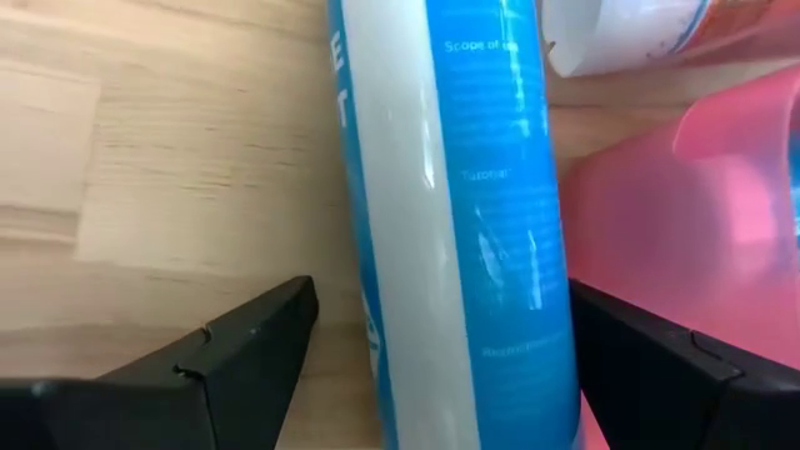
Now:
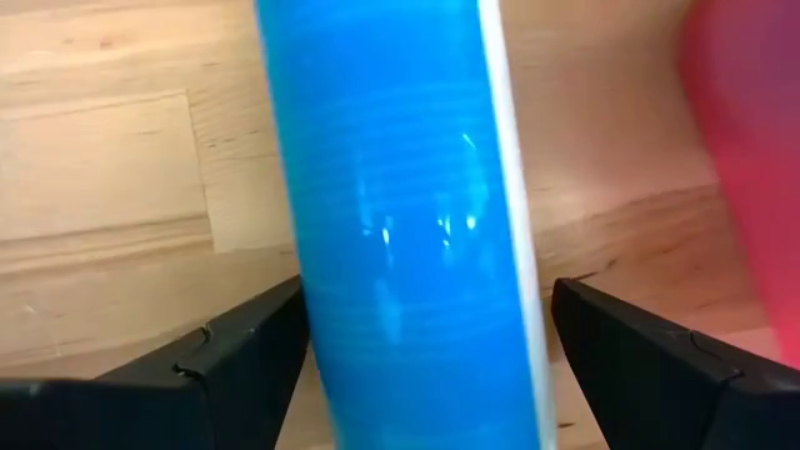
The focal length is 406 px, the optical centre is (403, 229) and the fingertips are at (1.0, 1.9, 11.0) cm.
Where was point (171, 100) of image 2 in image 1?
[79, 86]
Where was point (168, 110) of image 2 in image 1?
[70, 94]
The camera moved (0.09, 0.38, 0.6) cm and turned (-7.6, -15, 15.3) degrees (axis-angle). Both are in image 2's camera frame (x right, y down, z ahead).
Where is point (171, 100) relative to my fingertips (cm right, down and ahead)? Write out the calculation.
Match in image 1: (79, 86)
Lens distortion: small
Corrected for the turn = (79, 86) rotated by (7.6, 15, -15.3) degrees = (189, 120)
Shift in y = 120 - 100 = 20 px
Pixels from centre = 120 - 229 = -109 px
Depth = (focal length * move down - pixels from centre * move ahead) / shift = (406 * 0.38 - (-109) * 0.6) / 20 = (154.28 - (-65.4)) / 20 = 219.68 / 20 = 11.0 cm
Right of the camera = (x - centre x) * depth / focal length = (171 - 403) * 11.0 / 406 = -6.3 cm
Down from the camera = (y - centre y) * depth / focal length = (100 - 229) * 11.0 / 406 = -3.5 cm
From the fingertips = (right, down, depth) - fingertips = (-6.3, -3.5, 11.0) - (1.0, 1.9, 11.0) = (-7.3, -5.4, 0.0) cm
Between the fingers? no
